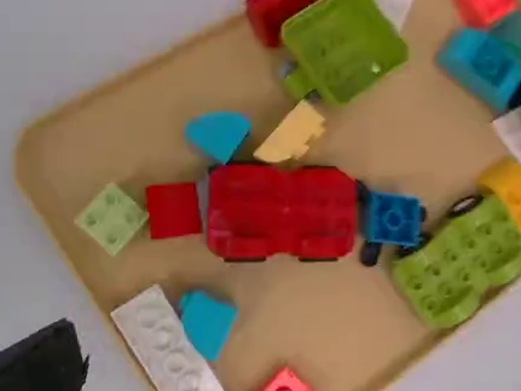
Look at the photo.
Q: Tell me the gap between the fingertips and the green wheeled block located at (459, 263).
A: My estimate: 248 millimeters.
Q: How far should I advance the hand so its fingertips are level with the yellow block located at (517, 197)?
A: 229 millimeters from the fingertips.
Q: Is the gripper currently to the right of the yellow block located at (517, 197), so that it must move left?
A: No
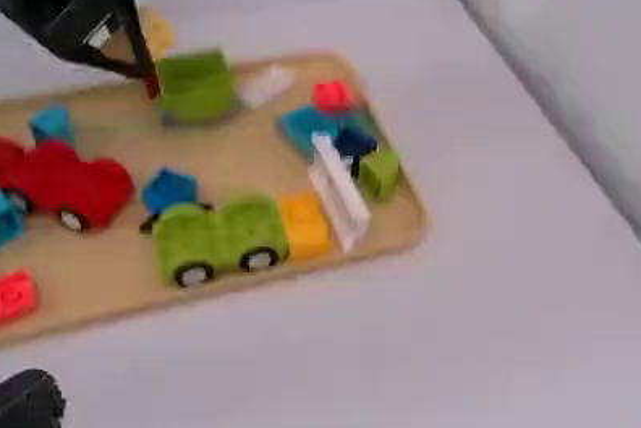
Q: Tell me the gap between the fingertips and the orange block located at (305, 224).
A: My estimate: 402 millimeters.
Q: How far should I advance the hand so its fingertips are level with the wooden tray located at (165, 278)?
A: 305 millimeters from the fingertips.
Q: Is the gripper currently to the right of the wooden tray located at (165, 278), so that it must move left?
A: Yes
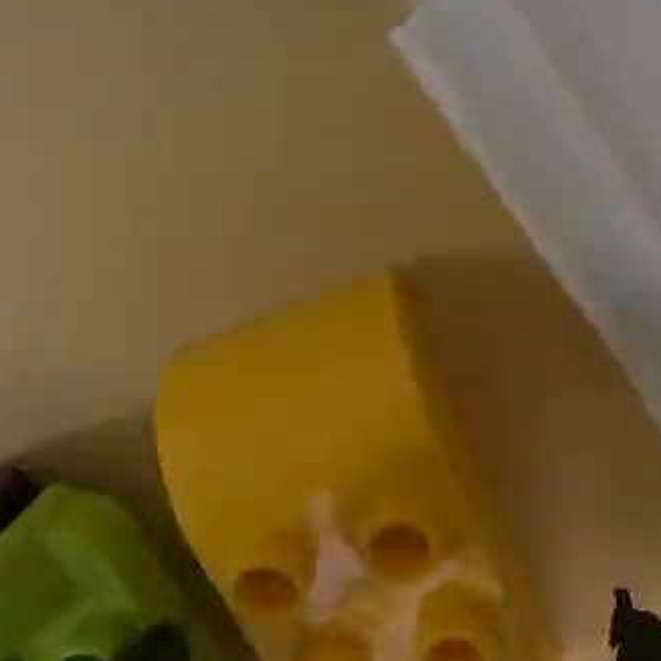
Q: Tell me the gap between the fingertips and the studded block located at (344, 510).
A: My estimate: 21 millimeters.
